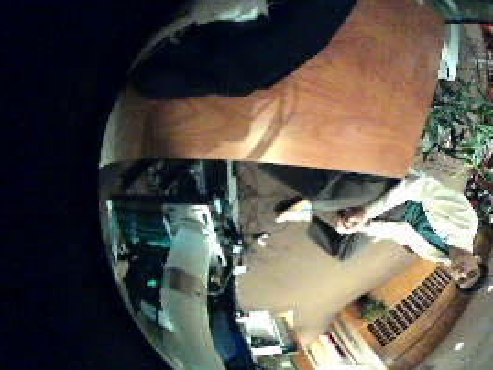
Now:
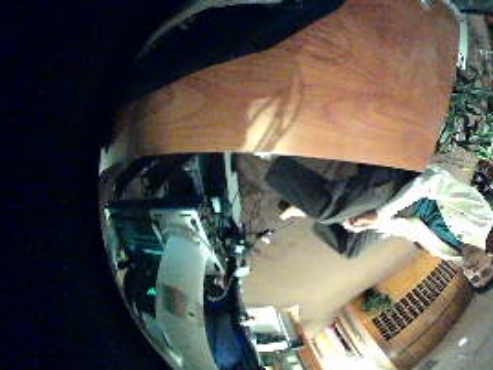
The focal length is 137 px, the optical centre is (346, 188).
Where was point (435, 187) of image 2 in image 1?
[419, 191]
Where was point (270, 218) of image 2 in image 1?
[266, 221]
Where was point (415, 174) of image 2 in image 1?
[398, 179]
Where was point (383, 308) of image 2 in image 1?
[378, 315]
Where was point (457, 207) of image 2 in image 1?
[441, 211]
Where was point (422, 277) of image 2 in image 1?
[417, 283]
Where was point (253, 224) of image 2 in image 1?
[250, 226]
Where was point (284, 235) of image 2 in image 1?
[280, 238]
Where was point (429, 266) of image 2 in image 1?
[424, 272]
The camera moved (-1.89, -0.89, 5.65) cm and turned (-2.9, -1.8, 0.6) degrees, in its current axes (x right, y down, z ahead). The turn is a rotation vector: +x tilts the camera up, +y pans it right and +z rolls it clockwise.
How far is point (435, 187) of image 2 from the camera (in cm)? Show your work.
Same point in image 1: (419, 191)
Lens distortion: too large to triangulate
Depth by eye ≈ 51.0 cm
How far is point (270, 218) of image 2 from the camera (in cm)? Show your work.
Same point in image 1: (266, 221)
Lens distortion: too large to triangulate
Depth by eye ≈ 102.6 cm
